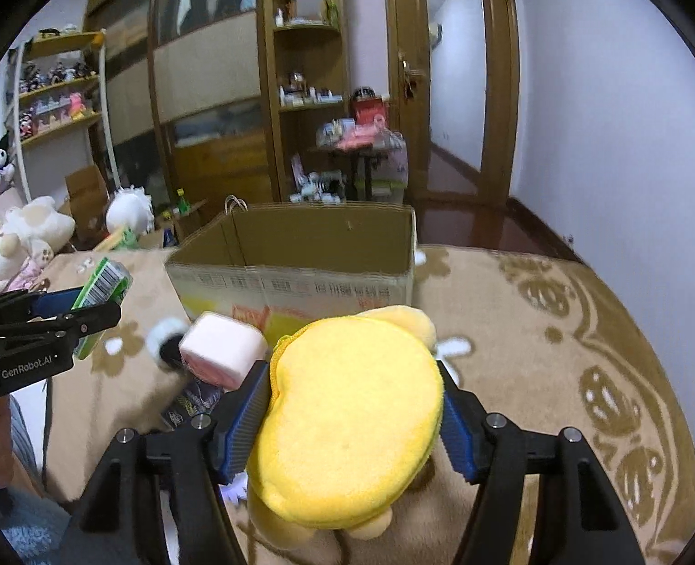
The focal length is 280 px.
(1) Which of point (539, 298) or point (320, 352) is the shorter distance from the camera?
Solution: point (320, 352)
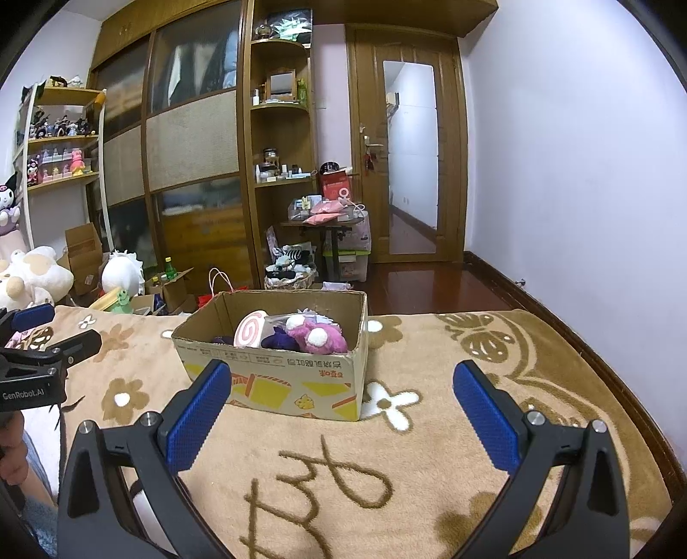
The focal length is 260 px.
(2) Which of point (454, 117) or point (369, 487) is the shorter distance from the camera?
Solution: point (369, 487)
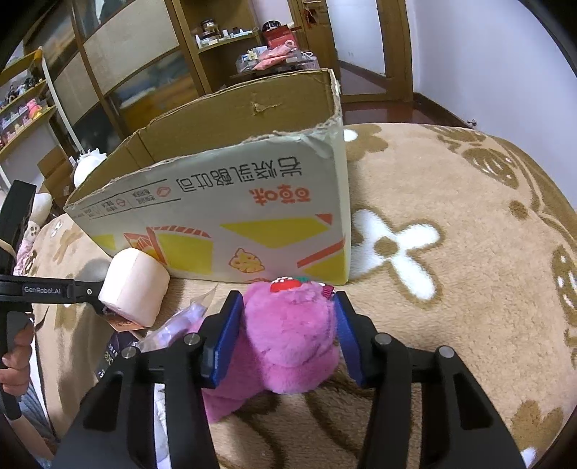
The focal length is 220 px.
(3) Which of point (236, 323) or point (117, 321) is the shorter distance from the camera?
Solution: point (236, 323)
